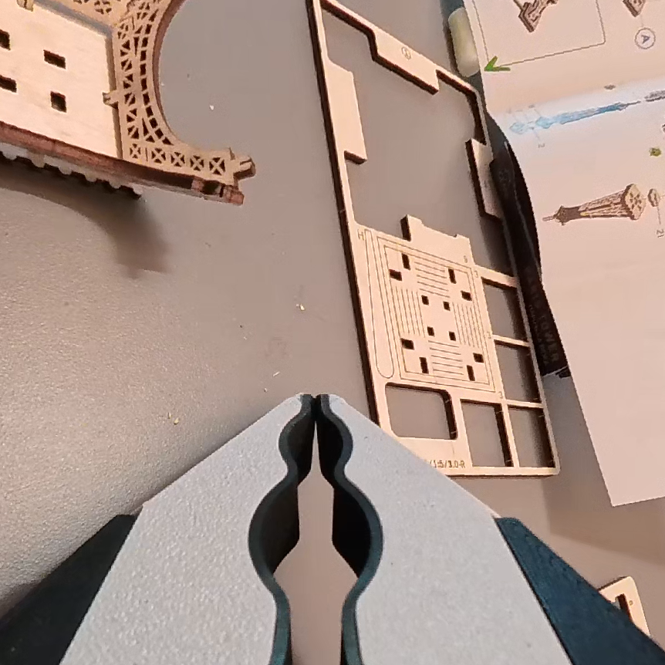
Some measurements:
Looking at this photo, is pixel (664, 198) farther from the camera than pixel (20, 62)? yes
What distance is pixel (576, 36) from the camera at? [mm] roughly 288 mm
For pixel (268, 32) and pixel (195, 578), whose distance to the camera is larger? pixel (268, 32)
